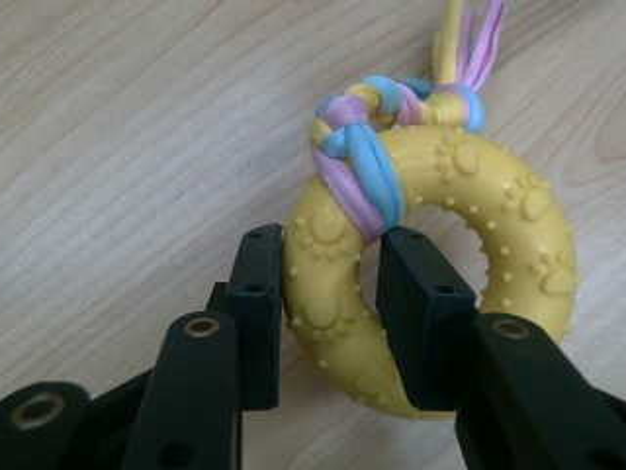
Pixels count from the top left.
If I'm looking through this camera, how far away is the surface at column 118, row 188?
Close to 5.4 in.
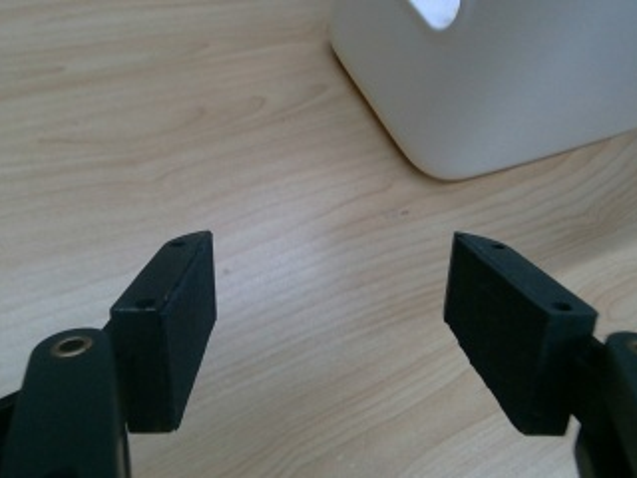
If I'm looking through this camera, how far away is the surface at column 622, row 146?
Close to 14.1 in.
